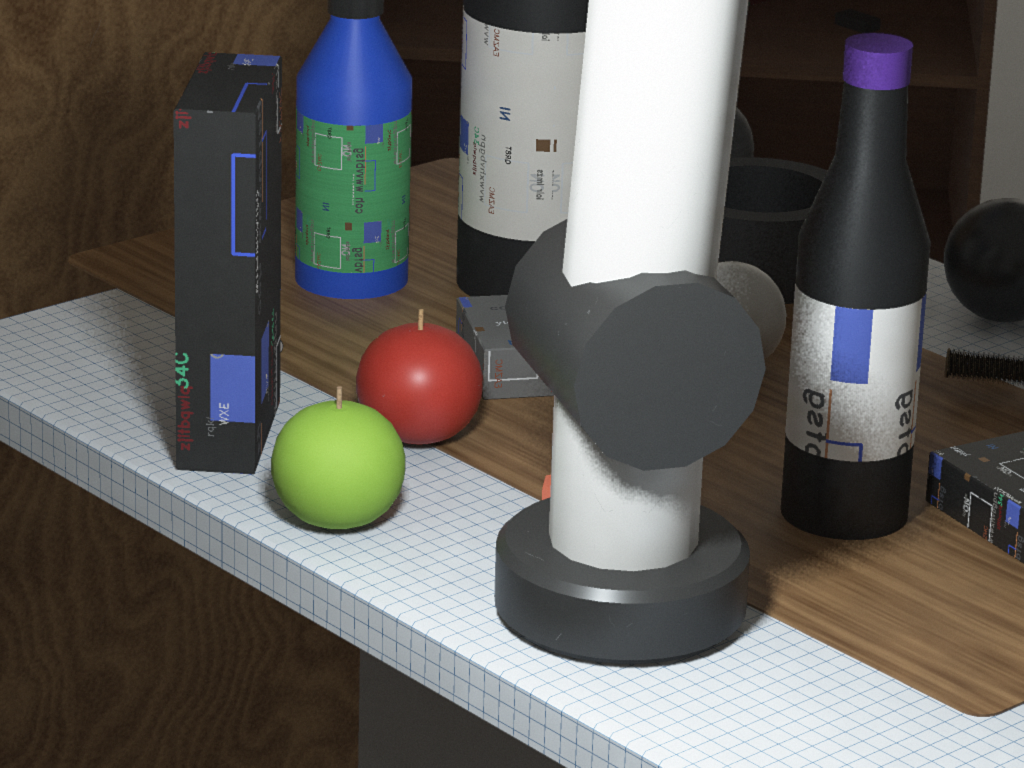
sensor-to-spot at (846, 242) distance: 1.6 metres.
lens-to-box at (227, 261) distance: 1.6 metres.
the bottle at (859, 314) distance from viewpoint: 1.6 metres.
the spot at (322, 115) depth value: 1.8 metres.
